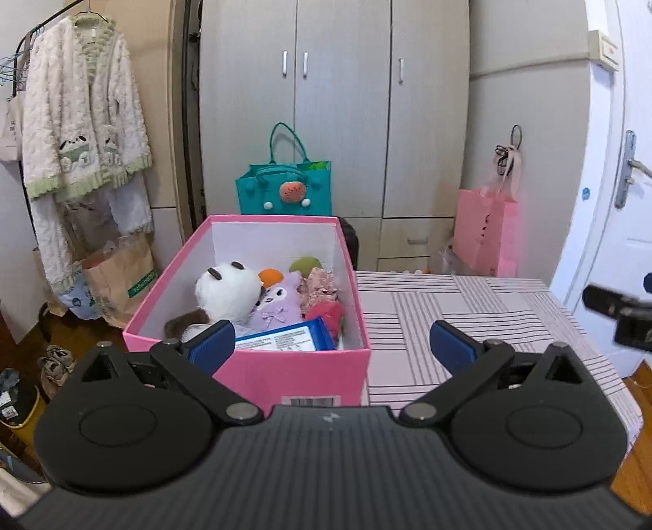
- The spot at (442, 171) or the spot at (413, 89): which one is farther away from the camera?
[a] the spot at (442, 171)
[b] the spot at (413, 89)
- [a]
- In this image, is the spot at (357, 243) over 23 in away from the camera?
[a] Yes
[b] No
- [a]
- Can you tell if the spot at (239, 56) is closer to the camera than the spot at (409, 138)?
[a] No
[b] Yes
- [b]
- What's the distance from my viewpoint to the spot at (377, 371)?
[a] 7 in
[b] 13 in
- [b]
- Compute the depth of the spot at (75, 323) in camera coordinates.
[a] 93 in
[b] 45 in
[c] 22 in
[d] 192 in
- [b]
